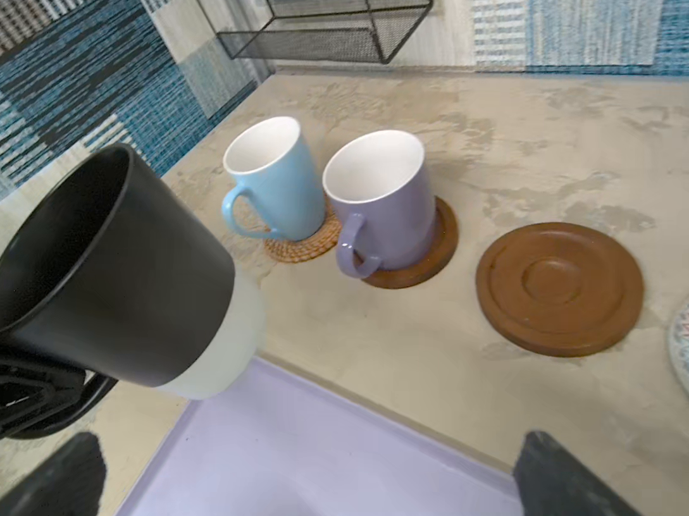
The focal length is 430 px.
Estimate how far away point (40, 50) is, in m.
0.615
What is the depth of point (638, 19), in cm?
45.0
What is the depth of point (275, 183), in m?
0.402
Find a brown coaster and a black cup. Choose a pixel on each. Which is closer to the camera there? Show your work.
Brown coaster: pixel (560, 277), depth ≈ 32.3 cm
Black cup: pixel (109, 291), depth ≈ 15.8 cm
Comparison: 15.8 < 32.3
Answer: black cup
